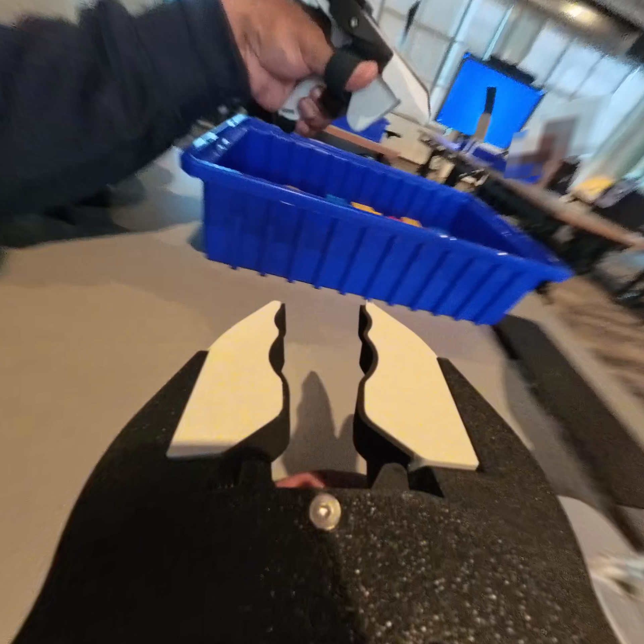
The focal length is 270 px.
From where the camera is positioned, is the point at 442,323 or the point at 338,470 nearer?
the point at 338,470

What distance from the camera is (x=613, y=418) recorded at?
304 mm

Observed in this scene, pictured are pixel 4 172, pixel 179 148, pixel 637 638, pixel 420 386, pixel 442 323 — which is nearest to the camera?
pixel 420 386

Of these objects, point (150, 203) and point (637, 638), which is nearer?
point (637, 638)

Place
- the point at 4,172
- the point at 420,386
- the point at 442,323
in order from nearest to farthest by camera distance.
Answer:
the point at 420,386, the point at 4,172, the point at 442,323

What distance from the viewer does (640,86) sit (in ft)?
15.091

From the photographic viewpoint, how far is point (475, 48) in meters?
4.716

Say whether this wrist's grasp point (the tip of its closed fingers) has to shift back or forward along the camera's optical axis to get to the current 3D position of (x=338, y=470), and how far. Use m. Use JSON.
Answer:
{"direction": "forward", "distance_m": 0.034}

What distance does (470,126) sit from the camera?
184.51 inches

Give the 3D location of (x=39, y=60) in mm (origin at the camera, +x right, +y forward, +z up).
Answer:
(-196, 187, 181)

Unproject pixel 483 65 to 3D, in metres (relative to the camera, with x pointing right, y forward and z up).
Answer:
(2.509, 4.198, 3.989)

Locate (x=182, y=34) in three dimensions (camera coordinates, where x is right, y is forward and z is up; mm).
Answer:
(-108, 208, 222)

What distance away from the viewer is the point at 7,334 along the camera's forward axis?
179 millimetres

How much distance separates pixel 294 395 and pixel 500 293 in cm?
28.4

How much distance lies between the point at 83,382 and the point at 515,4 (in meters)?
7.332

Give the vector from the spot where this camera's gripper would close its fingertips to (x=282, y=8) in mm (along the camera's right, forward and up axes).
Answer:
(-32, 70, 240)

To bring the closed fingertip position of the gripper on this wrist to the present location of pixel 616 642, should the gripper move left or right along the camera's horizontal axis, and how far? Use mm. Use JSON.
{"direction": "right", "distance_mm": 44}

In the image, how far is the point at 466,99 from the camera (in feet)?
14.688

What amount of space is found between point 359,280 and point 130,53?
0.268m

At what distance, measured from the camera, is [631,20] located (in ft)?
13.052

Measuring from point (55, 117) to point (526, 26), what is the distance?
7.332 metres

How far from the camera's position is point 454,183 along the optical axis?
353.5 centimetres

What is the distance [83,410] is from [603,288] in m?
5.143

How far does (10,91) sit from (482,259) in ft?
1.330

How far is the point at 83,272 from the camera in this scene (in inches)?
9.24

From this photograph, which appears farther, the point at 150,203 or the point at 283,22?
the point at 150,203

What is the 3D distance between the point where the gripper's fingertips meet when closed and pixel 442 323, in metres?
0.252
